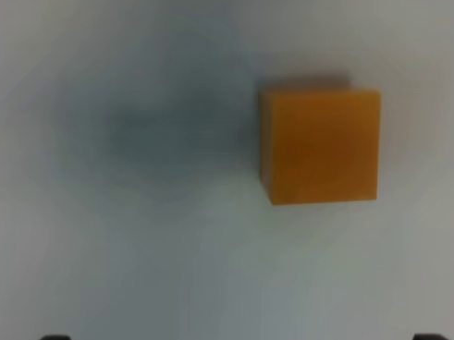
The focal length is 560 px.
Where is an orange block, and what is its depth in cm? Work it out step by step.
Location: (319, 132)
Edges: (320, 89), (320, 201)
Span in the image = 201 - 89 = 112 px
True span ≈ 4.3 cm
Distance = focal length × true span / span in the image = 560 × 4.3 / 112 = 21.5 cm
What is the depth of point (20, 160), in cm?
25.3
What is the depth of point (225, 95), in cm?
25.4
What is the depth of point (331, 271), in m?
0.278
